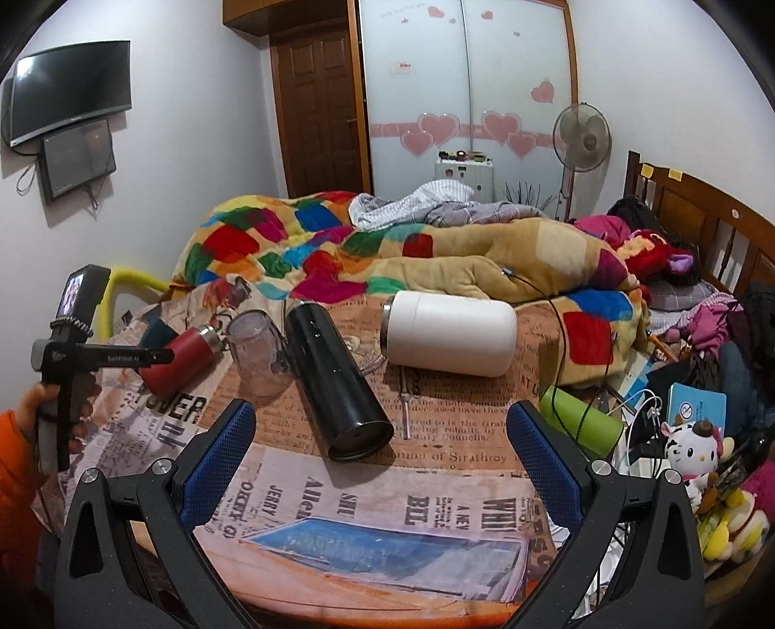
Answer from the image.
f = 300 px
- If a pointer moved straight across the picture from left to right, would it pass the green bottle located at (x=581, y=421) before the white flask located at (x=451, y=339)?
= no
- Which side of the frame, left or right, would you cut away to lose the green bottle located at (x=581, y=421) while keeping the black flask located at (x=339, y=382)?
= right
